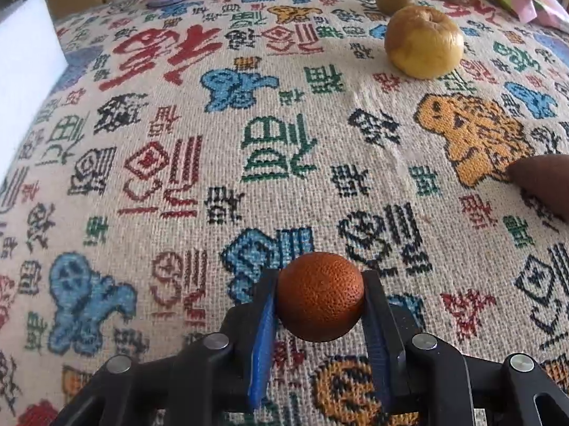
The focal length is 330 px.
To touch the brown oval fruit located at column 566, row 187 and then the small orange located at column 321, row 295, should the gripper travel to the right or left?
left
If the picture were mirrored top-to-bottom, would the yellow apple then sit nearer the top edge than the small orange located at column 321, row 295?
no
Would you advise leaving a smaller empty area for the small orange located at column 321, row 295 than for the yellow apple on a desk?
yes
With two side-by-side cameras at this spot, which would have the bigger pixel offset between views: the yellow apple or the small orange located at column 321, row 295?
the small orange
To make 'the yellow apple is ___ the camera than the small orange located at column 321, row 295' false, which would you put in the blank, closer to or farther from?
closer to
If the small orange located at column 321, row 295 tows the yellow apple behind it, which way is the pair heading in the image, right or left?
left
